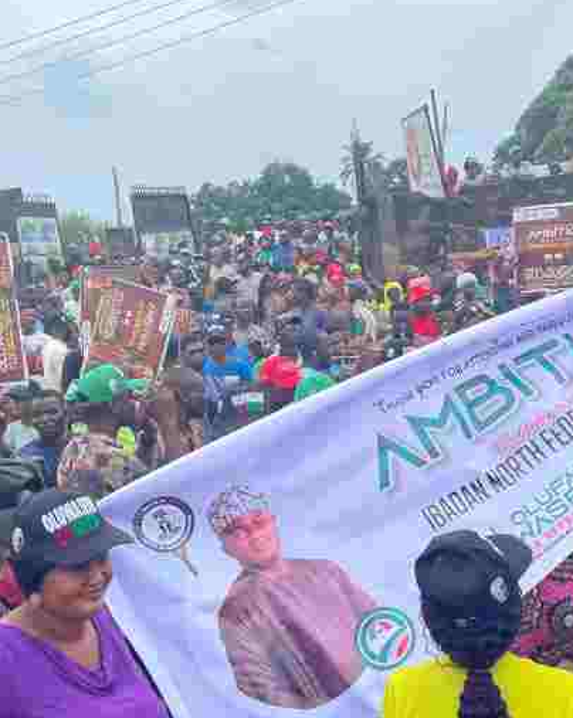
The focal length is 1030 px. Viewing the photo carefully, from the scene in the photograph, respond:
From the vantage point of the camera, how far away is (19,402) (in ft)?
20.6

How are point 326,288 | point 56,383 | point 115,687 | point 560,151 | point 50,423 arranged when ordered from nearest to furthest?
point 115,687 < point 50,423 < point 56,383 < point 326,288 < point 560,151

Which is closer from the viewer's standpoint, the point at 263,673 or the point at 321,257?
the point at 263,673

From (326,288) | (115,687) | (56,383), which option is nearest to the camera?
(115,687)

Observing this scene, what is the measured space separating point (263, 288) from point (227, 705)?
10.3 metres

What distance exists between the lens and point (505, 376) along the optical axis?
11.2 feet

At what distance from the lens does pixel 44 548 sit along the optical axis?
2394 mm

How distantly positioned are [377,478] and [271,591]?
485 millimetres

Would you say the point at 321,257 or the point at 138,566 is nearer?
the point at 138,566

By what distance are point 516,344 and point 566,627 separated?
3.20 ft

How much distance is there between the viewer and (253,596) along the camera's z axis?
311cm

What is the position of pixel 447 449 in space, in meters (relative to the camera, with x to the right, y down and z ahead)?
(0.52, 0.29, 3.29)

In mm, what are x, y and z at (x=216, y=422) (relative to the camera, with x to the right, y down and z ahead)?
(-442, 398, 6489)

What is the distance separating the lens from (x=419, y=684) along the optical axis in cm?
211

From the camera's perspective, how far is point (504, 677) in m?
2.06

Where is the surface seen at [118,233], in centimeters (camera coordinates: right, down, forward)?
(-335, -250, 2061)

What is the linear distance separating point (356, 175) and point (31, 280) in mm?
6030

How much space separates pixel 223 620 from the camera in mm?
3096

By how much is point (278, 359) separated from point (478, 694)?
14.4ft

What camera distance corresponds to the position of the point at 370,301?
42.3 feet

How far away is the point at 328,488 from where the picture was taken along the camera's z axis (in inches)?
127

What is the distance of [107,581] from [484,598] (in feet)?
3.09
